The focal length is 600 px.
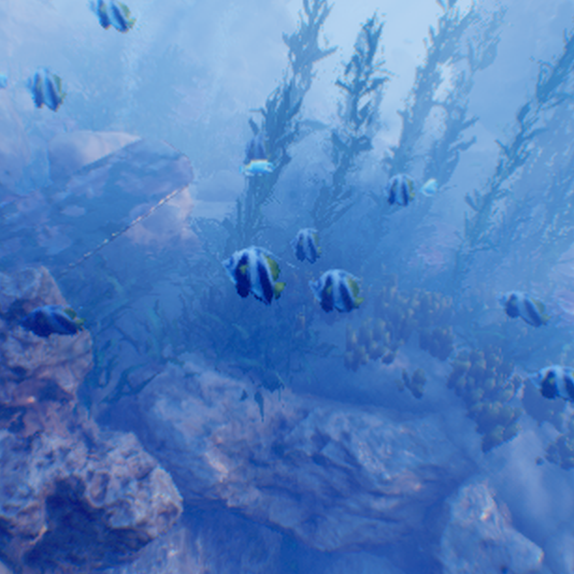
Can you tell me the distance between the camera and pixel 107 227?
31.1ft

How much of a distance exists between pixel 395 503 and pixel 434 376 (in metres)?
2.41

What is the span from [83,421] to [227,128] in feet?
49.7

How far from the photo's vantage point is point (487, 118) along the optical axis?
2224 cm

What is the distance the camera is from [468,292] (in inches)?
558

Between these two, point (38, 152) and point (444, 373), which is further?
point (38, 152)

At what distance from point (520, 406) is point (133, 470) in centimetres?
686

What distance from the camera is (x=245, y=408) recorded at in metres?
9.43

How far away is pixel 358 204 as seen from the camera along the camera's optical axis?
19.0 metres

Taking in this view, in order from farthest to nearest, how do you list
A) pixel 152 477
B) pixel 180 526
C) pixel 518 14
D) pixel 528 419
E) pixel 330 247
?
pixel 518 14 → pixel 330 247 → pixel 528 419 → pixel 180 526 → pixel 152 477

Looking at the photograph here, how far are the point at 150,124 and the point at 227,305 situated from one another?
11.5m

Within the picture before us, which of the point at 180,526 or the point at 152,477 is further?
the point at 180,526

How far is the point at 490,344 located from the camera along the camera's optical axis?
1152 cm

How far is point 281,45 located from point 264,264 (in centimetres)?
2646

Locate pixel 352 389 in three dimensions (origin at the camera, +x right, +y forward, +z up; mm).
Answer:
(1099, 10344, -1702)

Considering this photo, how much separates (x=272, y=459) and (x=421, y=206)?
9997 mm

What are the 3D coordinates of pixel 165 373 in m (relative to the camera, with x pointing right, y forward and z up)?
(-1.92, 9.48, -1.31)

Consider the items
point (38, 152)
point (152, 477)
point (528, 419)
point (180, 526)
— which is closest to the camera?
point (152, 477)

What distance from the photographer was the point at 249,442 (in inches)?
360

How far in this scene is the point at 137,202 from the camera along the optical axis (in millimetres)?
9966

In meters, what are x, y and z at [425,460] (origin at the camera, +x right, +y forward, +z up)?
(2.12, 9.51, -2.64)

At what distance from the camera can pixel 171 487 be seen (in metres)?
6.53

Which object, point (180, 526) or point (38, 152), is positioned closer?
point (180, 526)
